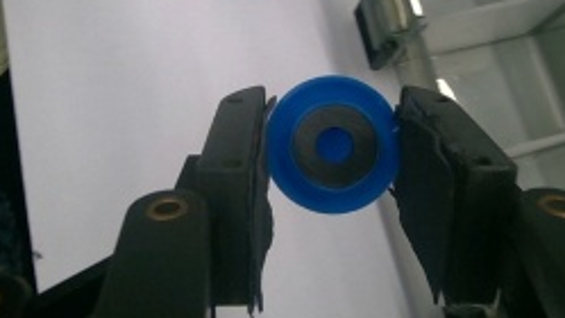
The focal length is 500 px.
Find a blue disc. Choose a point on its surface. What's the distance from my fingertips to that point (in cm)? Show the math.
Where the fingertips would meet: pixel (328, 124), depth ≈ 11.2 cm
Blue disc: pixel (332, 116), depth ≈ 9.0 cm
Ahead = object depth - fingertip depth = 9.0 - 11.2 = -2.2 cm
Right of the fingertips ≈ -0.1 cm
Down from the fingertips ≈ -0.3 cm
Total distance = √(ahead² + right² + down²) = √((-2.2)² + (-0.1)² + (-0.3)²) = 2.2 cm
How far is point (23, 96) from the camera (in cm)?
19.5
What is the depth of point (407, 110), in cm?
8.7
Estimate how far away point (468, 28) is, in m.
0.183
